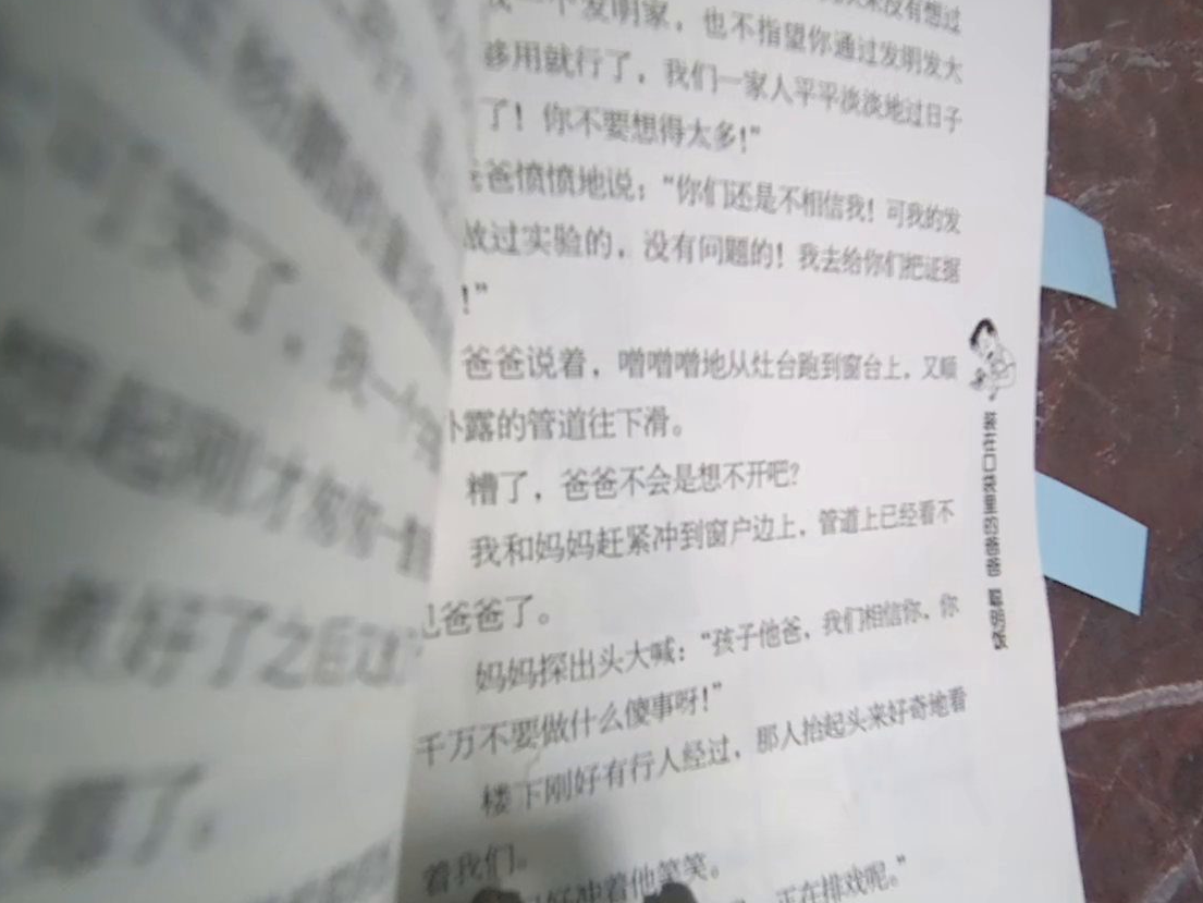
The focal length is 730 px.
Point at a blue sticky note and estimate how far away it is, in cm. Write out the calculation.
Location: (1092, 540)
Edge pixels: (1070, 586), (1104, 504)
Size in pixels = sqrt((1104 - 1070)^2 + (586 - 504)^2) = 89 px
Actual size ≈ 2.1 cm
Distance = focal length * actual size / size in pixels = 730 * 2.1 / 89 = 17.2 cm
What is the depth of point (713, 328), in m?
0.113
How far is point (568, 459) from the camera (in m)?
0.101
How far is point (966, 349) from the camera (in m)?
0.136
